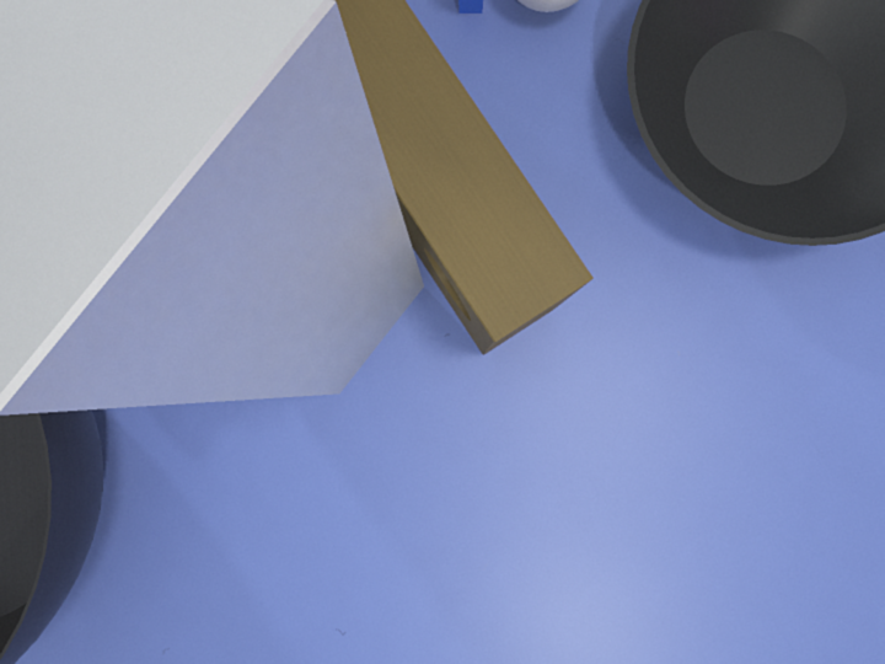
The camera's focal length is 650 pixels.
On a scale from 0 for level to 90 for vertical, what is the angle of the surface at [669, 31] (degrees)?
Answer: 46°
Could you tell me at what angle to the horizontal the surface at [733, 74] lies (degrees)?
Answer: 0°
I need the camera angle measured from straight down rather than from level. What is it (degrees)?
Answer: 5°
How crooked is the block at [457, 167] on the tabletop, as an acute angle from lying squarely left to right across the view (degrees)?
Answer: 57°
